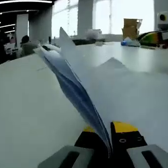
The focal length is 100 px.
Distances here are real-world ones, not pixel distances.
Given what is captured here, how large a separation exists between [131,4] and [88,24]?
56.20 inches

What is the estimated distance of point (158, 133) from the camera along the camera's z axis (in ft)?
0.309

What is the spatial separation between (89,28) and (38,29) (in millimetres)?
3927

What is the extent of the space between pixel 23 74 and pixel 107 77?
321mm

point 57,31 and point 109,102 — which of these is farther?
point 57,31

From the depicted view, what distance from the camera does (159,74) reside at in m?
0.266

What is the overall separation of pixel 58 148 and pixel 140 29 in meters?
2.637

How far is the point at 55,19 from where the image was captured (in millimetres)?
3759

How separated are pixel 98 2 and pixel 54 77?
3111 mm

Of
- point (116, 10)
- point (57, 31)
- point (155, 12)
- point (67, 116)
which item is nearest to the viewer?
point (67, 116)

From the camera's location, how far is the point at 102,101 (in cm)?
18.0

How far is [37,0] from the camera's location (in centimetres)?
269.1

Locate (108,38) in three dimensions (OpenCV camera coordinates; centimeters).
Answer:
(64.3, -125.0, 255.0)

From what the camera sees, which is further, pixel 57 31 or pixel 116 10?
pixel 57 31

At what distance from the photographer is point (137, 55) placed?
0.572 metres

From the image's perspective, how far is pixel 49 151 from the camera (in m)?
0.097

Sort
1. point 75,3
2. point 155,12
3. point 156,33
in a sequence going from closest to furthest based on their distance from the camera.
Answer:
point 156,33, point 155,12, point 75,3

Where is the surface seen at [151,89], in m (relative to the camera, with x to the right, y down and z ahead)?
(0.146, 0.016, 0.191)

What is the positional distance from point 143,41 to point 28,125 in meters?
0.320

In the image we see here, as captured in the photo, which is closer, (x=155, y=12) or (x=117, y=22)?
(x=155, y=12)

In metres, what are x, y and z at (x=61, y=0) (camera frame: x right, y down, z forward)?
(-1.204, -3.397, 3.206)

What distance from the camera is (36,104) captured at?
185 mm

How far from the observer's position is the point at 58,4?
3.387m
